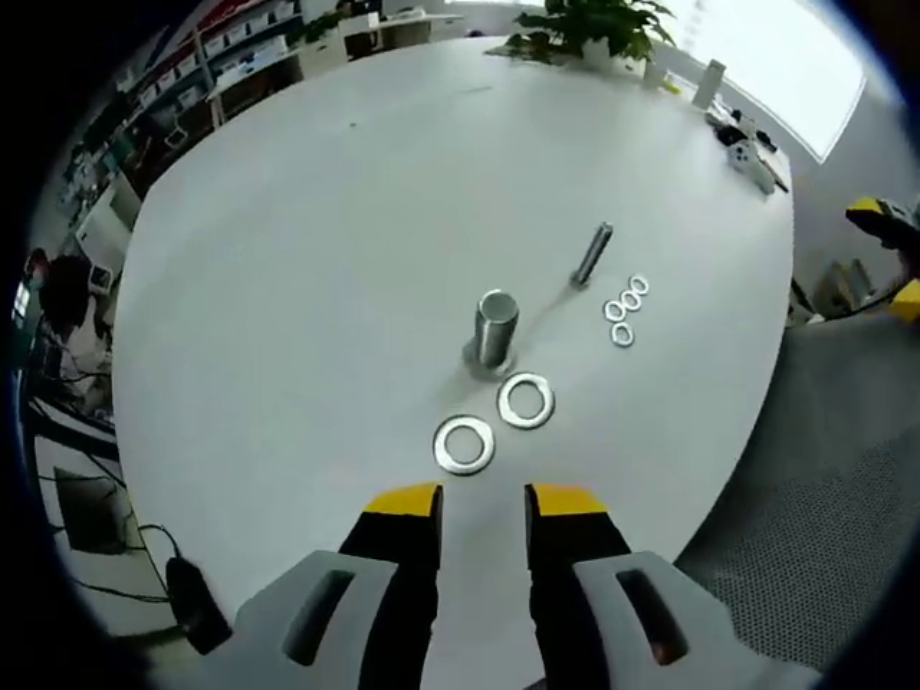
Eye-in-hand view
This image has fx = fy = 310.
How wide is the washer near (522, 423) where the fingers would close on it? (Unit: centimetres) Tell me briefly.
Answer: Close to 3.5 centimeters.
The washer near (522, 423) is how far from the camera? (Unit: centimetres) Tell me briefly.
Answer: Roughly 17.7 centimeters.
